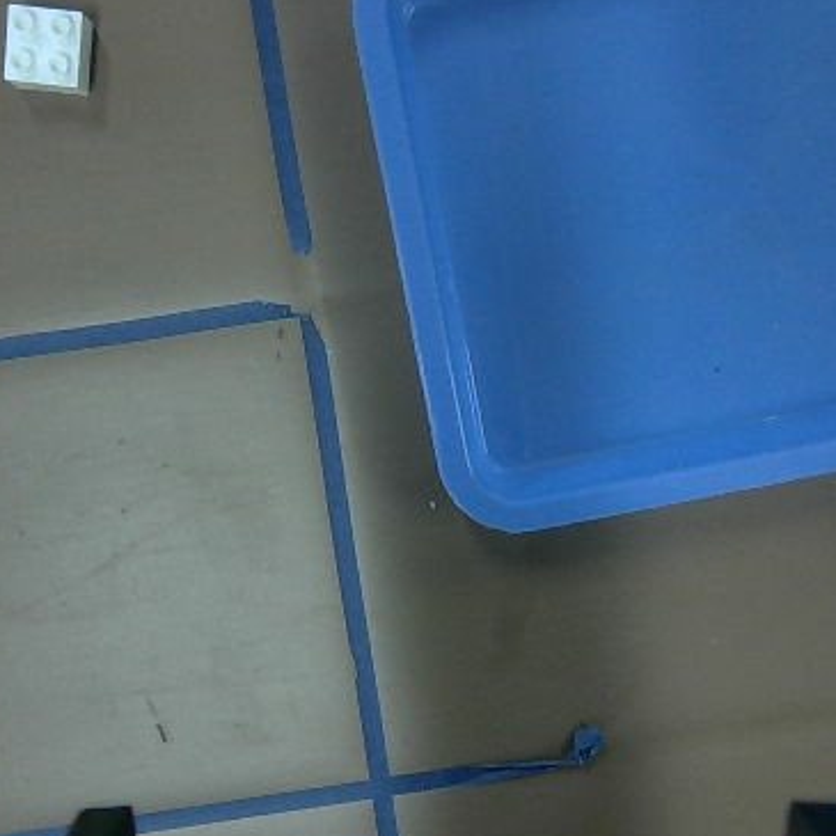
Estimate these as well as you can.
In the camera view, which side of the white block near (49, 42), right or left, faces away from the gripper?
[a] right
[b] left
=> b
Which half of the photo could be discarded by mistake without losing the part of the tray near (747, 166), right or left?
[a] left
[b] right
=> a
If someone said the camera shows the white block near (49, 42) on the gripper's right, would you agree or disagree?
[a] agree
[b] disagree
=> b
